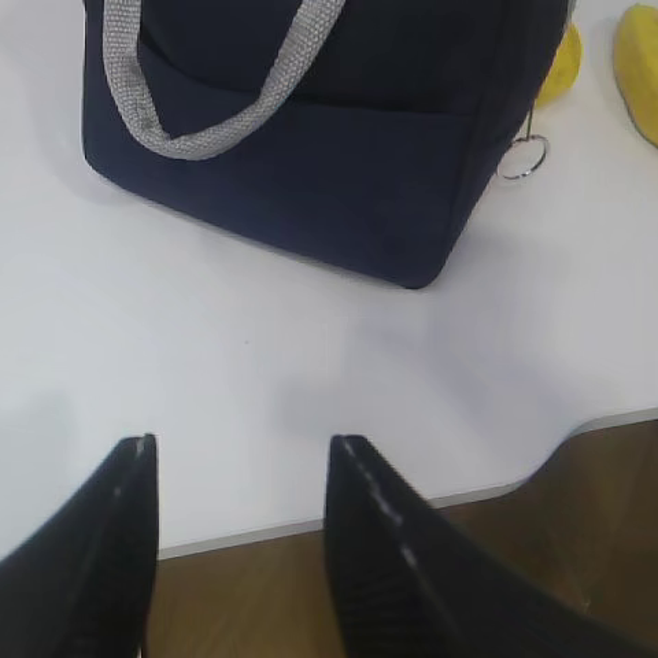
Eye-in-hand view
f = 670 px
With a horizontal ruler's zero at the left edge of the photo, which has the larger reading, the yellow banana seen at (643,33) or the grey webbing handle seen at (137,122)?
the yellow banana
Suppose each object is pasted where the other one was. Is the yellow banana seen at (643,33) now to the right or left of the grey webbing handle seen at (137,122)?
left
